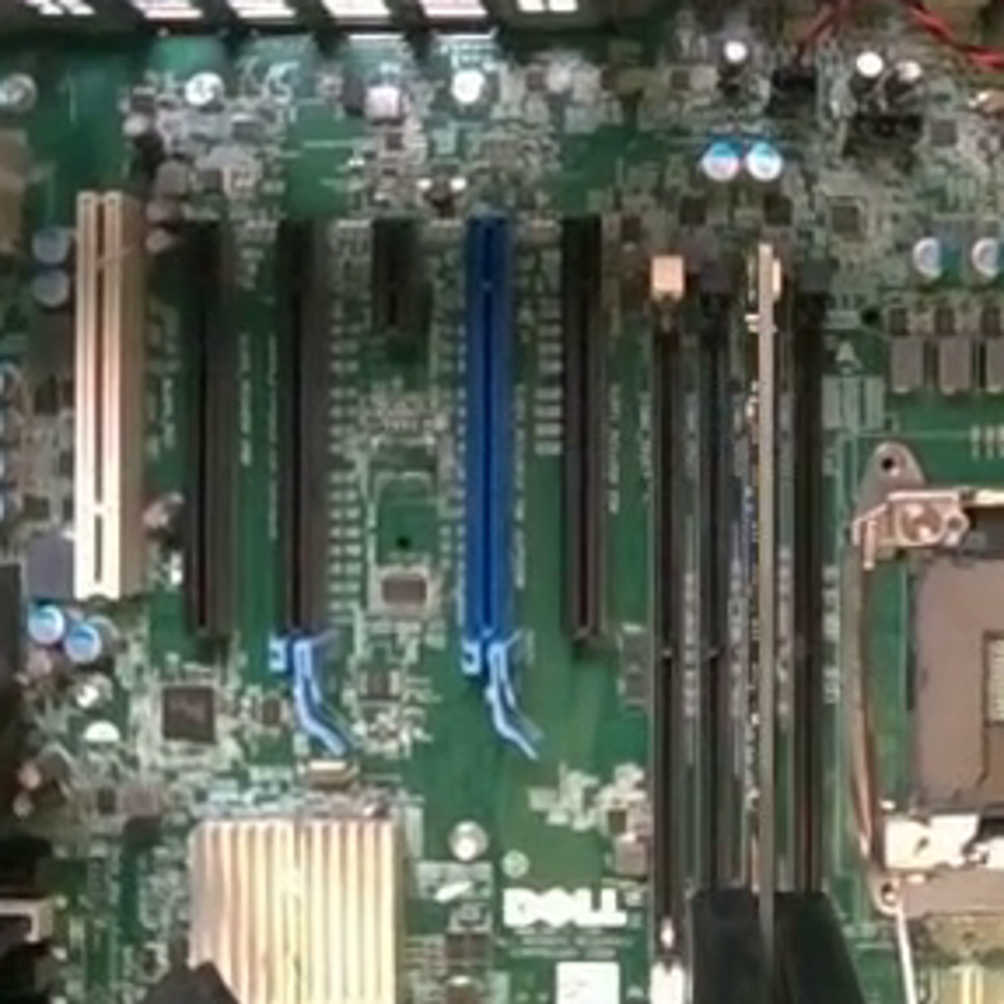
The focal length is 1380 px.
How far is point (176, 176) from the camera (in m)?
0.302
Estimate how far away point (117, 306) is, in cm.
28.8
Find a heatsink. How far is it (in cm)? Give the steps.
Location: (295, 893)
Edges: (190, 923), (397, 923)
Size in the image = 397 − 190 = 207 px
True size ≈ 4.4 cm
Distance = focal length × true size ÷ size in the image = 1380 × 4.4 ÷ 207 = 29.3 cm
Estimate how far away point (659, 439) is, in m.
0.301
